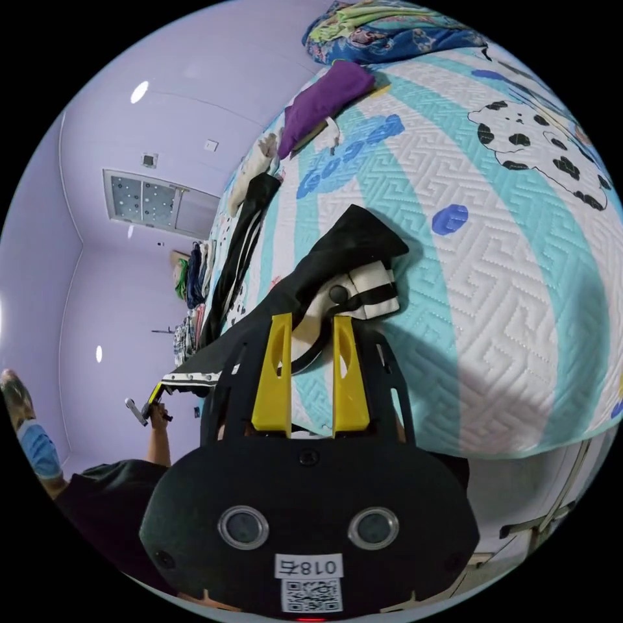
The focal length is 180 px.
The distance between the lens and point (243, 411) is 6.2 cm.
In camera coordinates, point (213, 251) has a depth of 83.0 cm.
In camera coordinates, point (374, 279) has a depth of 12.7 cm.
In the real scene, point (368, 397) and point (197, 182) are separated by 184.1 cm, point to point.
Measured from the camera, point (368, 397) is 6.8 cm away.
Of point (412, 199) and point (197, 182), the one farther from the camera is point (197, 182).
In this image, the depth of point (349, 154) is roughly 19.9 cm.
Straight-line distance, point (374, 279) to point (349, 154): 22.0 cm.
